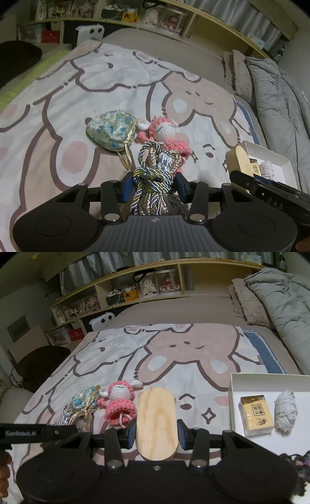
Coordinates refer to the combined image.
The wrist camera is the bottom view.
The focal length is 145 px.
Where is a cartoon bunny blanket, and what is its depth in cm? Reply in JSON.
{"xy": [174, 352], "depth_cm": 42.6}
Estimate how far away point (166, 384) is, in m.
0.342
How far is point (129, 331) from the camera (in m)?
0.585
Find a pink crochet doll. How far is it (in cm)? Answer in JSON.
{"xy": [120, 403], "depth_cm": 25.1}
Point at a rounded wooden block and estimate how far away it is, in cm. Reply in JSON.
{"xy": [156, 423], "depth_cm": 13.0}
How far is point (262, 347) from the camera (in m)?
0.372
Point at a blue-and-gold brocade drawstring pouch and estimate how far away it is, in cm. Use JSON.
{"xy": [86, 399], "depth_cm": 31.1}
